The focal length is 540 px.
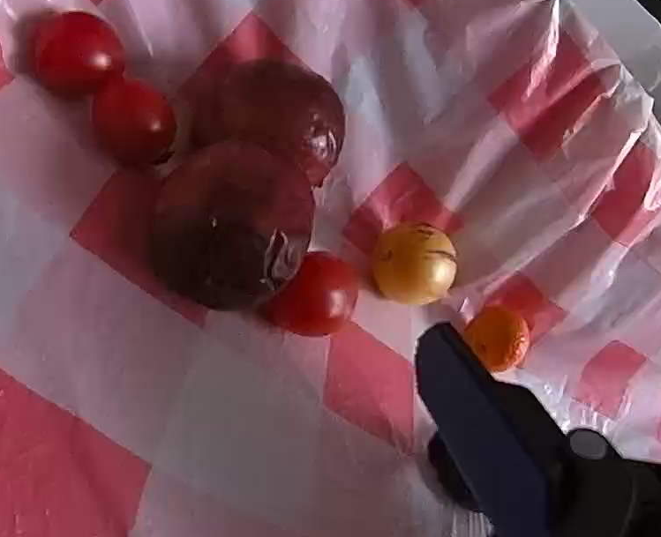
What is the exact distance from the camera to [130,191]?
197 millimetres

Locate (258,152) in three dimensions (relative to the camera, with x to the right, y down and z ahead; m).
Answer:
(-0.025, -0.041, 0.186)

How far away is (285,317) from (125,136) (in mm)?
93

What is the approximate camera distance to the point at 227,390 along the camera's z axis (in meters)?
0.180

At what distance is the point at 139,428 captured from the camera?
147 millimetres

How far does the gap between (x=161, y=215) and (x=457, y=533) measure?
19.0cm

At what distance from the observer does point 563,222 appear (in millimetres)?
293

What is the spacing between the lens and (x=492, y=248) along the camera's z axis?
0.313 meters

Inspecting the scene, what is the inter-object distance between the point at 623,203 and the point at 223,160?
24.2 centimetres

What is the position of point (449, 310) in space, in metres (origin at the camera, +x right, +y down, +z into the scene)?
(0.075, 0.028, 0.337)

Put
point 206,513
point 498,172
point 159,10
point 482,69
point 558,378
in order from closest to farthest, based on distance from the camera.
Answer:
1. point 206,513
2. point 159,10
3. point 482,69
4. point 498,172
5. point 558,378

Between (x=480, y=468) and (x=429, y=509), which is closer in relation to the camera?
(x=480, y=468)

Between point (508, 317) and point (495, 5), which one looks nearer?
point (495, 5)

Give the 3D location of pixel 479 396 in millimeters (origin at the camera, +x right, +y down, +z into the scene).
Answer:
(28, 23, 95)

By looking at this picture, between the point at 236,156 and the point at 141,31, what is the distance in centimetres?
9.6

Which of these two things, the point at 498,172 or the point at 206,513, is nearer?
the point at 206,513

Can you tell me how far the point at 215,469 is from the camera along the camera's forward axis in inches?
6.22

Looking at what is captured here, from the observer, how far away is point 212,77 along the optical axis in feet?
0.805

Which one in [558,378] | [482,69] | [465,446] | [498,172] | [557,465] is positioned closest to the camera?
[557,465]

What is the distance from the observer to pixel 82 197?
17.8 centimetres

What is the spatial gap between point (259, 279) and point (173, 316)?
0.113ft

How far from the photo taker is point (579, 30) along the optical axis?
0.234 m

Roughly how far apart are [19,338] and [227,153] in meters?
0.092
